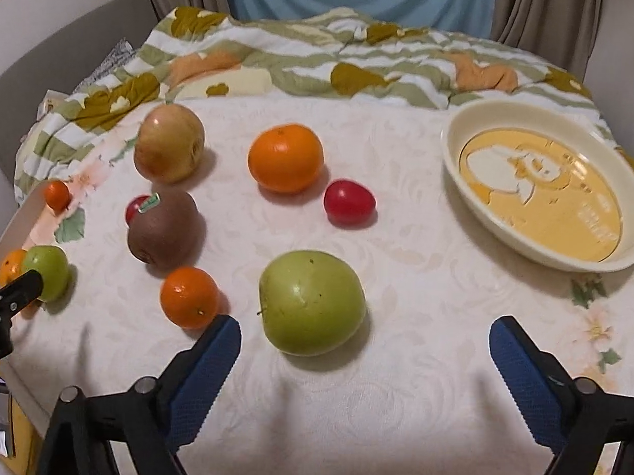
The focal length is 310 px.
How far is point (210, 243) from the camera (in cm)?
20.8
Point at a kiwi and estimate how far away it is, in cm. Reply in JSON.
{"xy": [164, 233], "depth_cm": 17.4}
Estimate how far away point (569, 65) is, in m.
1.004
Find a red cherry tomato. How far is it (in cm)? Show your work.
Position in the image: (350, 204)
Edge pixels: (323, 202), (375, 202)
Apparent span = 375 - 323 = 52 px
True span ≈ 3.5 cm
Depth = focal length × true span / apparent span = 310 × 3.5 / 52 = 20.9 cm
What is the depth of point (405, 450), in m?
0.129
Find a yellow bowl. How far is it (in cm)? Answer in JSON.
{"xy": [558, 187], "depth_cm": 23.3}
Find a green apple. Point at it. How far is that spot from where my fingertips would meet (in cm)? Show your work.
Where the fingertips would meet: pixel (366, 319), depth ≈ 12.9 cm
Green apple: pixel (313, 299), depth ≈ 13.6 cm
Forward = object depth - fingertip depth = 13.6 - 12.9 = 0.7 cm
Right of the fingertips ≈ -2.4 cm
Down from the fingertips ≈ -0.7 cm
Straight-line distance = √(forward² + right² + down²) = √(0.7² + (-2.4)² + (-0.7)²) = 2.6 cm
